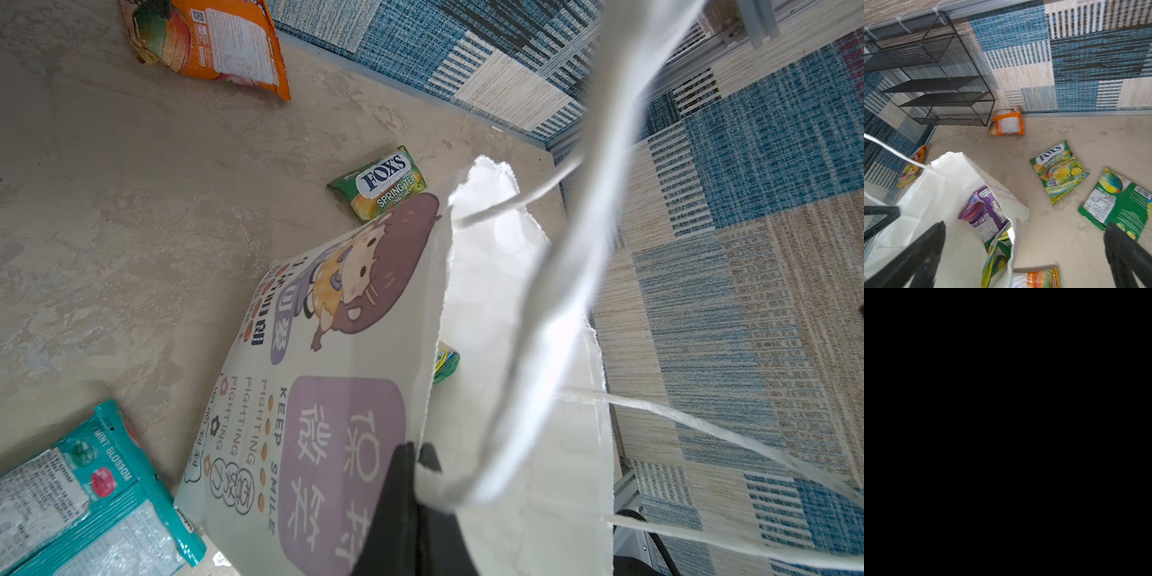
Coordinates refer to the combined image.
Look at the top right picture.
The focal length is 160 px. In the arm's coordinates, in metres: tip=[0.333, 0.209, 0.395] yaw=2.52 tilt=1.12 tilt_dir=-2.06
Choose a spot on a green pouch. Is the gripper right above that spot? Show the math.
Green pouch: pixel (1118, 199)
Going straight down, the gripper lands at: (1066, 261)
Gap right in the picture ~ 0.150 m
Gap up in the picture ~ 0.117 m
Picture right, in the arm's axes = (cos(yaw), sin(yaw)) = (cos(2.52), sin(2.52)) = (-0.813, 0.582)
Picture up, in the arm's axes = (-sin(yaw), cos(yaw)) = (-0.582, -0.813)
Move = gap right * picture right + gap up * picture up = 0.150 * (-0.813, 0.582) + 0.117 * (-0.582, -0.813) = (-0.190, -0.008) m
Target = tip + move = (0.333, 0.209) + (-0.190, -0.008) = (0.143, 0.201) m
Distance to move = sqrt((-0.190)**2 + (-0.008)**2) = 0.190 m
Lined up (within 0.02 m)? 0.190 >= 0.02, so no
